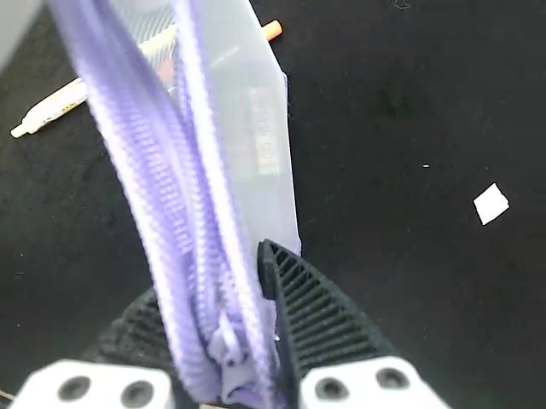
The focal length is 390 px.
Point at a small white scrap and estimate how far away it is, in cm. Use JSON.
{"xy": [491, 204], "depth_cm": 28.1}
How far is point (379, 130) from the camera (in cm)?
27.5
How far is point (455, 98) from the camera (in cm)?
27.6
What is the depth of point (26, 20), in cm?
25.9
